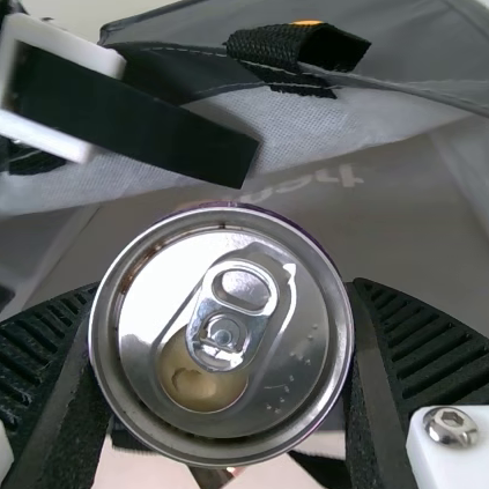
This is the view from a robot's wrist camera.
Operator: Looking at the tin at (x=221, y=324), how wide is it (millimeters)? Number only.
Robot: 53
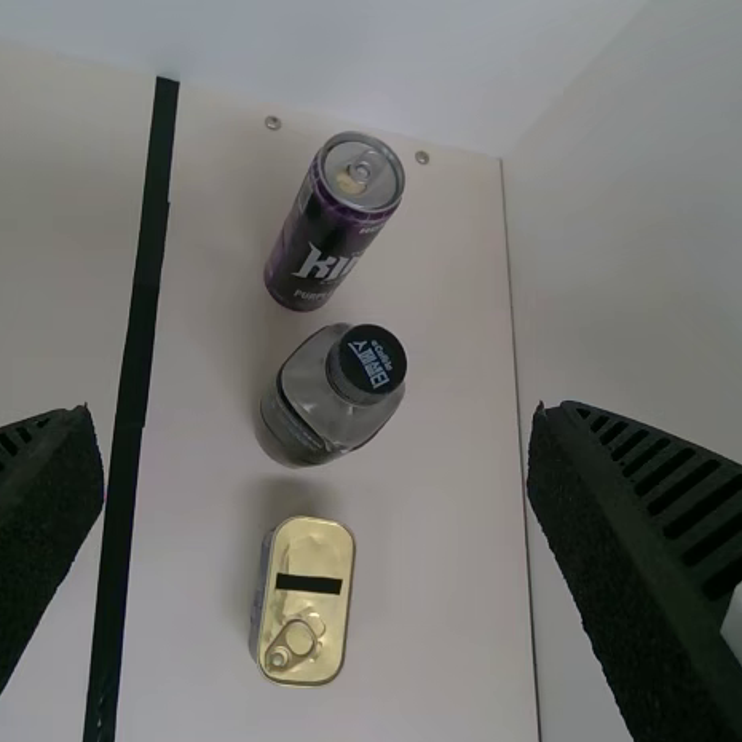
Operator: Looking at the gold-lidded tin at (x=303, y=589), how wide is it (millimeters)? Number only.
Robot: 59
